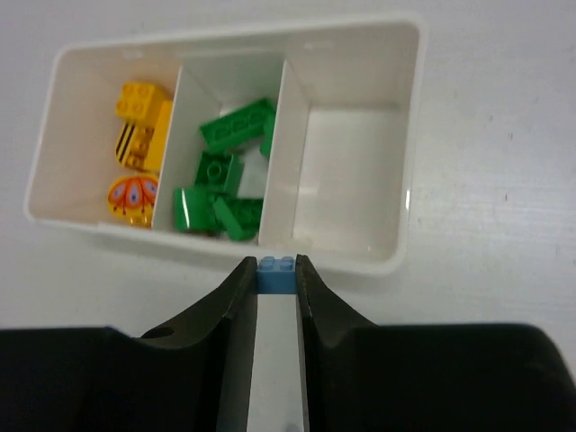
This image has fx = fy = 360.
Suppose a depth sensor's output is colored so far things are bright and near things are dark. Which of the yellow brick at [139, 105] or the block at [274, 274] shows up darker?
A: the block
B: the yellow brick
A
If you rotated the image a half turn, which side of the yellow brick at [139, 105] would the block at [274, 274] be on, left or right?
A: right
B: left
B
Would it be false to say the block at [274, 274] is to the right of the yellow brick at [139, 105] from the camera's view?
A: no
B: yes
A
